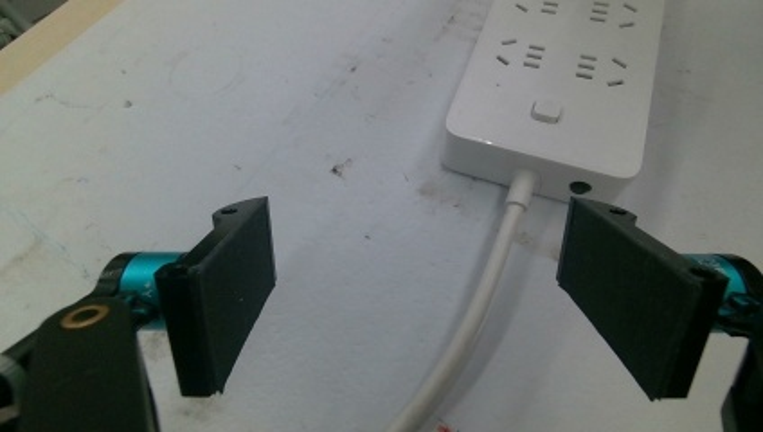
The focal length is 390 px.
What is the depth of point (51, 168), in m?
0.232
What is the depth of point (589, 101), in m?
0.184
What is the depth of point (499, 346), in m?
0.159
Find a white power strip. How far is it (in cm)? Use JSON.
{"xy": [549, 112], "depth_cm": 17.9}
